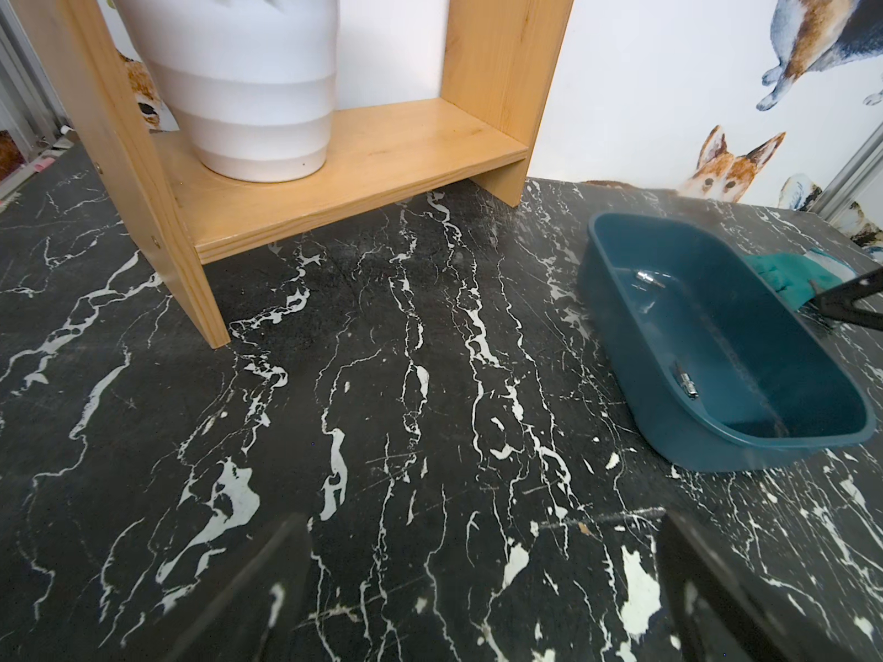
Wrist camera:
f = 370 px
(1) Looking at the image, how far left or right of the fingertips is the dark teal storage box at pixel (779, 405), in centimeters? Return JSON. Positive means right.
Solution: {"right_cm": 25.0}
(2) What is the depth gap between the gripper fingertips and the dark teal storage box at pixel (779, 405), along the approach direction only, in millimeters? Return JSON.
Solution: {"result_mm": 189}
